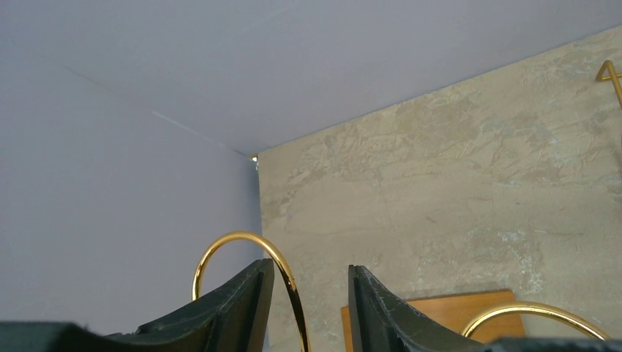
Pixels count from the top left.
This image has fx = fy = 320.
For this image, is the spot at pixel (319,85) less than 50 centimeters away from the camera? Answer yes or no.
Yes.
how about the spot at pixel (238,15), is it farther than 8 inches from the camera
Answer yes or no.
Yes.
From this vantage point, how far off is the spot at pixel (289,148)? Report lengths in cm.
About 55.0 centimeters.
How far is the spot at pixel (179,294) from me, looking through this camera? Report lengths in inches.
About 3.0 inches.
